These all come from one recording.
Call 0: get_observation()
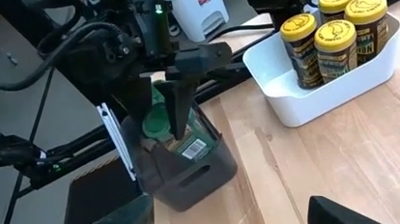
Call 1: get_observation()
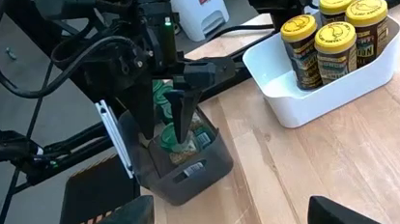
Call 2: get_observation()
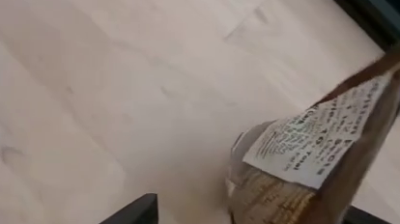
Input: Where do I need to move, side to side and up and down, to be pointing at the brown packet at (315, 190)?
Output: Needs 1.6 centimetres right and 2.3 centimetres up to point at the brown packet at (315, 190).
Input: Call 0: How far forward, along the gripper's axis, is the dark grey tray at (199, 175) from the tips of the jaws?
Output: About 31.1 centimetres, forward only.
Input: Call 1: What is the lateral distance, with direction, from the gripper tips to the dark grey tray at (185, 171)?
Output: It comes to 3.3 centimetres left.
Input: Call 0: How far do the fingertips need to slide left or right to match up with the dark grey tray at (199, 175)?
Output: It's 1.3 centimetres left.
